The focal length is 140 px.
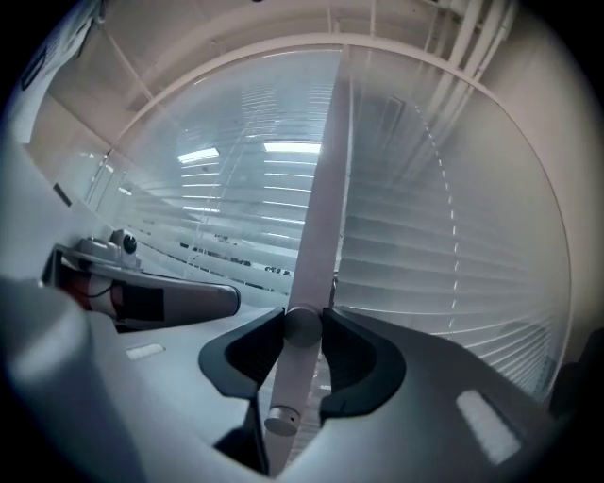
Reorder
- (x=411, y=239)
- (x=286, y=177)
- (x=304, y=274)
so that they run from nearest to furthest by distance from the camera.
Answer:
1. (x=304, y=274)
2. (x=411, y=239)
3. (x=286, y=177)

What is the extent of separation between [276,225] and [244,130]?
22.3cm

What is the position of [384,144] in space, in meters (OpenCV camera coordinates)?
(0.124, -0.144, 0.177)

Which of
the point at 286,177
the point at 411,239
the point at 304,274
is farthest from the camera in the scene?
the point at 286,177

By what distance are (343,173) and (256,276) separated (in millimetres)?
148

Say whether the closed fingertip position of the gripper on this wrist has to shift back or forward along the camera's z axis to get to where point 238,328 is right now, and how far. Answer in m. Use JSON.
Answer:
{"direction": "back", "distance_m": 0.043}

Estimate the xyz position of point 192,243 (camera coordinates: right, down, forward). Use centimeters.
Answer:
(-16.5, 0.7, 18.1)

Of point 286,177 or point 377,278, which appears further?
point 286,177

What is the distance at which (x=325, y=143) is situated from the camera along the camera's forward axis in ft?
0.478

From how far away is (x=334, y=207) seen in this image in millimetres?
127

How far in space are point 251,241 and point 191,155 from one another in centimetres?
27.5

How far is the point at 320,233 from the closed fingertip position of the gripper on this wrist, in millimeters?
65

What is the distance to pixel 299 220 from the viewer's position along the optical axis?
0.167 metres

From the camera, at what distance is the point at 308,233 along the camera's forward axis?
0.127m

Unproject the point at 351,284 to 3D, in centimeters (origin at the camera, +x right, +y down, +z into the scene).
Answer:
(4.9, 4.6, 13.8)

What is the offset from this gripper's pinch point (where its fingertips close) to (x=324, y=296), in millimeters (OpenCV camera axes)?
(24, -7, 3)

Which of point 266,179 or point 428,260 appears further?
point 266,179

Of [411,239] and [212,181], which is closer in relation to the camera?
[411,239]

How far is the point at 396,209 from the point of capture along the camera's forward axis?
0.493 ft

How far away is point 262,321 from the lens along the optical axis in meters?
0.079

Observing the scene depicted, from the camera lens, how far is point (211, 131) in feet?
0.828

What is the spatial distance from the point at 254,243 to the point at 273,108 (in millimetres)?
296

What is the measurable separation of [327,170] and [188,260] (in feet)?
0.725

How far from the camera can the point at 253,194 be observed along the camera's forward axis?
185mm

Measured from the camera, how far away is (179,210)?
202 mm

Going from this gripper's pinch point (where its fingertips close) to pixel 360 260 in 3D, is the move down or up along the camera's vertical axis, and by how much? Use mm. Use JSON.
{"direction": "up", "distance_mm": 31}

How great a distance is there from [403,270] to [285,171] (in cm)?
19.3
